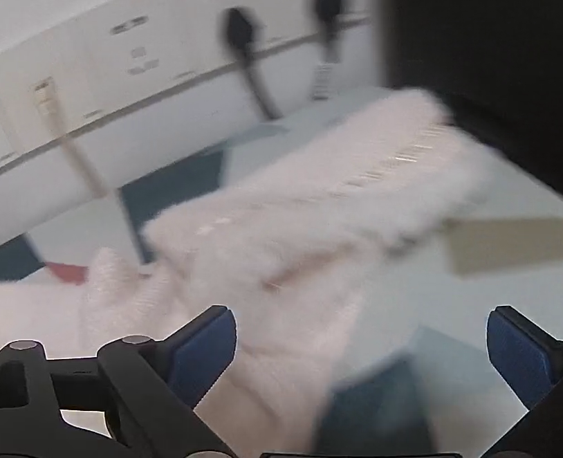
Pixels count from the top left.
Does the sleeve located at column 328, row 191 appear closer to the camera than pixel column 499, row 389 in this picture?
nope

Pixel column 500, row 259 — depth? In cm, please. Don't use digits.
twenty-eight centimetres

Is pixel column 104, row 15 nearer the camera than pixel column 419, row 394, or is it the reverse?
pixel column 419, row 394

